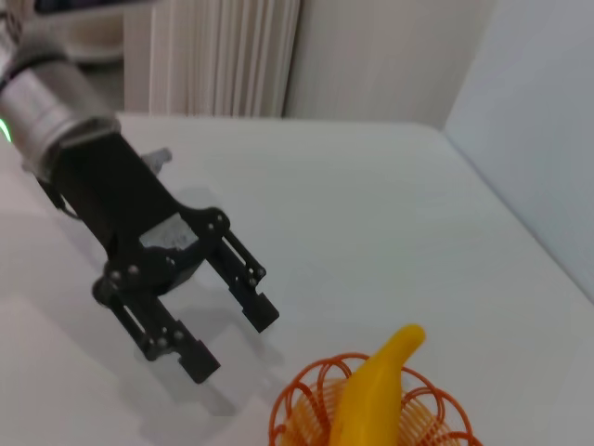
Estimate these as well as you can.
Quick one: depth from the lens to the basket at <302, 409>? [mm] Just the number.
326
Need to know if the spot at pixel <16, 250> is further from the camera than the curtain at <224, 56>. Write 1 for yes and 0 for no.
0
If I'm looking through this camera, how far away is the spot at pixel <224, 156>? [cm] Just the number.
57.4
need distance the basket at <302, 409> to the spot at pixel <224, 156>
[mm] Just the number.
314
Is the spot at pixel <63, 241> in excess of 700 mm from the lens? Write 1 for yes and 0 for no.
0
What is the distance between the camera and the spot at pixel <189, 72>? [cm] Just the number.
155.4
